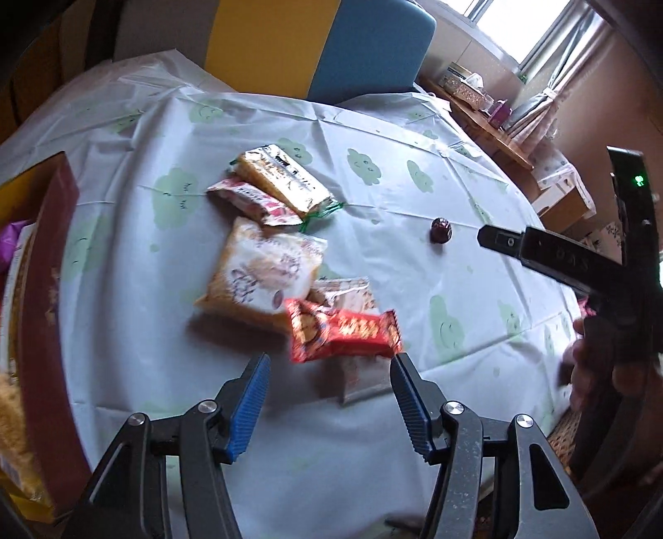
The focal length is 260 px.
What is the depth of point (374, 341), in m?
0.151
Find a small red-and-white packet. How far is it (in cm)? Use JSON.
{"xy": [252, 200], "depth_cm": 17.9}
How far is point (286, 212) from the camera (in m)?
0.190
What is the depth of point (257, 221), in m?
0.176
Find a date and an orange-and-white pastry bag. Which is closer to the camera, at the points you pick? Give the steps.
Date: at (439, 229), depth ≈ 26.4 cm
Orange-and-white pastry bag: at (259, 275), depth ≈ 15.3 cm
Depths: 15.3 < 26.4
Closer: orange-and-white pastry bag
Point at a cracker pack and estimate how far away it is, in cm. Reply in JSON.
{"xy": [284, 178], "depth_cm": 20.6}
